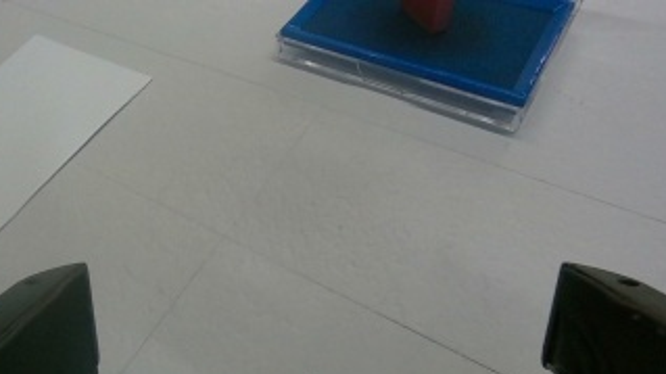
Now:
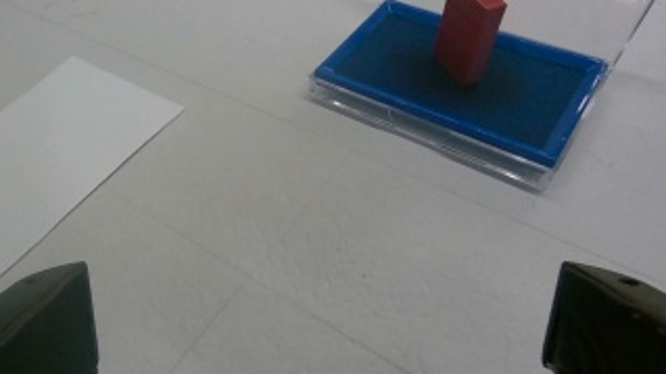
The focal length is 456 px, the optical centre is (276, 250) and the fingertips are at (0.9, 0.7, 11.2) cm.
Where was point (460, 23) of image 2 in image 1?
out of view
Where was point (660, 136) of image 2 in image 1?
[630, 71]
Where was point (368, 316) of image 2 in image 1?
[345, 266]
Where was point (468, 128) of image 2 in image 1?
[438, 75]
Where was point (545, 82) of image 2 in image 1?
[513, 25]
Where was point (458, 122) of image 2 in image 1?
[428, 69]
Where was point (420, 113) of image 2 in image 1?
[389, 64]
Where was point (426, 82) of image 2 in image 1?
[394, 32]
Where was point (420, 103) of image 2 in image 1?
[389, 54]
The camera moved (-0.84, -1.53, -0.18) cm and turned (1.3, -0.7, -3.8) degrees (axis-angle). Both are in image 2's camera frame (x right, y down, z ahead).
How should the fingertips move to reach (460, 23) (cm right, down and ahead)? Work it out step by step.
Same point in image 1: out of view, so can't triangulate
Depth by eye ≈ 22.3 cm
Right of the camera = (x − centre x) × depth / focal length = (460 − 276) × 22.3 / 456 = 9.0 cm
Down from the camera = (y − centre y) × depth / focal length = (23 − 250) × 22.3 / 456 = -11.1 cm
Offset = (right, down, depth) − fingertips = (9.0, -11.1, 22.3) − (0.9, 0.7, 11.2) = (8.1, -11.8, 11.1) cm
Between the fingers? no
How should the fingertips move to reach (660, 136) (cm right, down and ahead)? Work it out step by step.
Same point in image 1: (630, 71)
Lens distortion: small
Without the rotation = (630, 71) rotated by (-1.3, 0.7, 3.8) degrees = (647, 105)
Disparity in y = 105 − 136 = -31 px
Pixels from centre = 105 − 250 = -145 px
Depth = (focal length × move down − pixels from centre × move ahead) / disparity = (456 × (-1.53) − (-145) × (-0.18)) / (-31) = (-697.68 − 26.1) / (-31) = -723.78 / (-31) = 23.3 cm
Right of the camera ≈ 19.8 cm
Down from the camera ≈ -5.9 cm
Offset = (right, down, depth) − fingertips = (19.8, -5.9, 23.3) − (0.9, 0.7, 11.2) = (18.9, -6.6, 12.1) cm
Between the fingers? no
